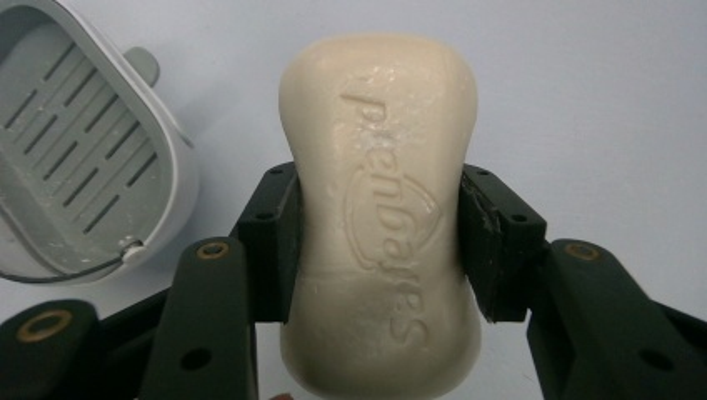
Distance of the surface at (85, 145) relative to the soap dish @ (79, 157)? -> A string stretched from the soap dish @ (79, 157) to the surface at (85, 145) would measure 0.6 cm.
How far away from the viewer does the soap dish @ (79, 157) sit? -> The z-distance from the camera to the soap dish @ (79, 157) is 16.1 cm.
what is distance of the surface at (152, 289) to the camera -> The distance between the lens and the surface at (152, 289) is 18.4 cm.
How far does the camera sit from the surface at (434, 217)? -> In this image, the depth of the surface at (434, 217) is roughly 9.1 cm.
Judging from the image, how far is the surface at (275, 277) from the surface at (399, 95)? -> As the crow flies, the surface at (275, 277) to the surface at (399, 95) is 5.3 cm.
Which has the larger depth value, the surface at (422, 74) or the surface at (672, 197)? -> Given the surface at (422, 74) and the surface at (672, 197), the farther one from the lens is the surface at (672, 197).
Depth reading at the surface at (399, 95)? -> In camera coordinates, the surface at (399, 95) has a depth of 9.0 cm.
